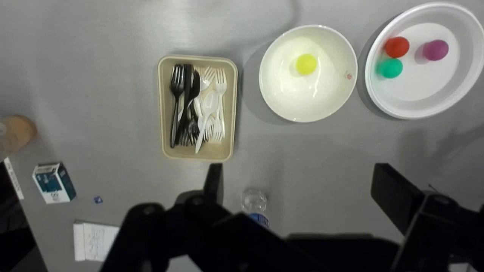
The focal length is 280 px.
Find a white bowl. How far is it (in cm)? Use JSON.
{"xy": [303, 97], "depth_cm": 57.7}
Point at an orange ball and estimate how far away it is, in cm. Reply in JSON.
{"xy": [397, 45], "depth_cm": 52.6}
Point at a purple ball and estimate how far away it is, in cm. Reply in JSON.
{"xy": [436, 48], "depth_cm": 52.7}
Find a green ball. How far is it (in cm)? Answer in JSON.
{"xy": [390, 67], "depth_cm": 53.9}
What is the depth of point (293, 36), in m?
0.509
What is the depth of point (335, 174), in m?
0.674
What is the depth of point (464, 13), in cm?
51.4
